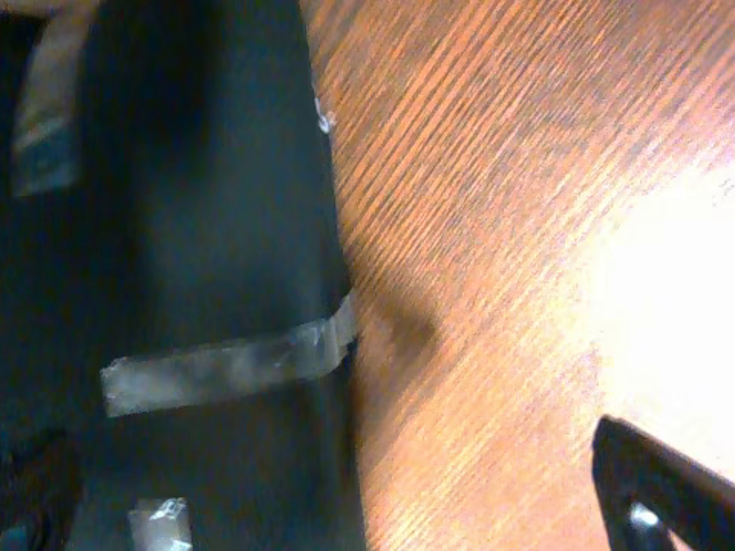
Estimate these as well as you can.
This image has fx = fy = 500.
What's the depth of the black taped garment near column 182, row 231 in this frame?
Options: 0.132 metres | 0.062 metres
0.132 metres
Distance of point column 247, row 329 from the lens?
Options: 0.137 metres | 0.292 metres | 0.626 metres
0.137 metres
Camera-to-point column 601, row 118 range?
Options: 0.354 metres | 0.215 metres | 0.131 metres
0.131 metres
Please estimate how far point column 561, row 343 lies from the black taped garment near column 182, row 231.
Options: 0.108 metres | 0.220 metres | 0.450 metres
0.108 metres
